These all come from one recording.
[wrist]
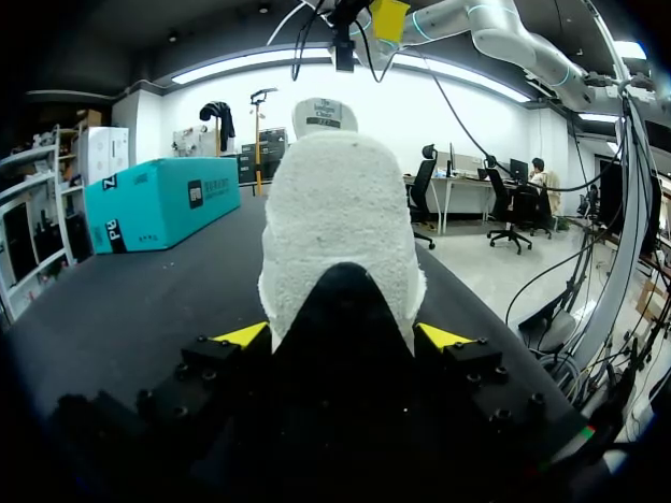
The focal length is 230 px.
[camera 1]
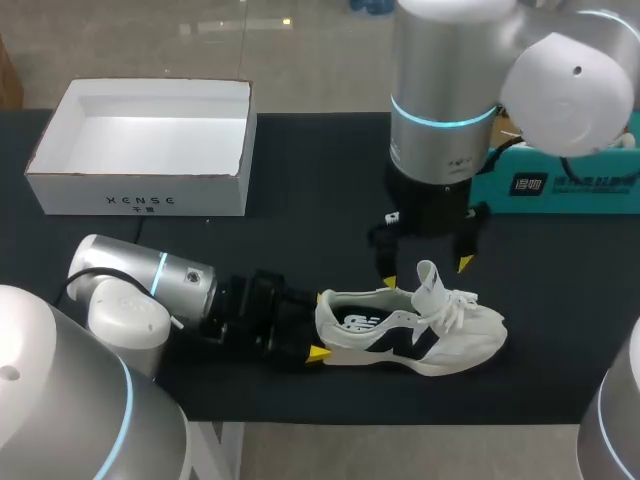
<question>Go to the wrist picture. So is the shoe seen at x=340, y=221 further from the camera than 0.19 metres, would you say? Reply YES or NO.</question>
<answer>NO</answer>
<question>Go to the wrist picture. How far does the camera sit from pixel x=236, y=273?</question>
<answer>0.24 metres</answer>
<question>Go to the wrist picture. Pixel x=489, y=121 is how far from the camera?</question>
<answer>2.62 metres</answer>
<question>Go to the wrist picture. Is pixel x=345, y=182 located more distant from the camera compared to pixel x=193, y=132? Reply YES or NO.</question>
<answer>NO</answer>
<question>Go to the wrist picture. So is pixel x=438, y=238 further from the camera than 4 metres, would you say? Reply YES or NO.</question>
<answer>NO</answer>
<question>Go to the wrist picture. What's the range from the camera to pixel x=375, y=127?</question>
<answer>2.75 metres</answer>
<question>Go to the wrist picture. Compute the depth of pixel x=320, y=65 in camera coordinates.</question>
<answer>2.39 metres</answer>
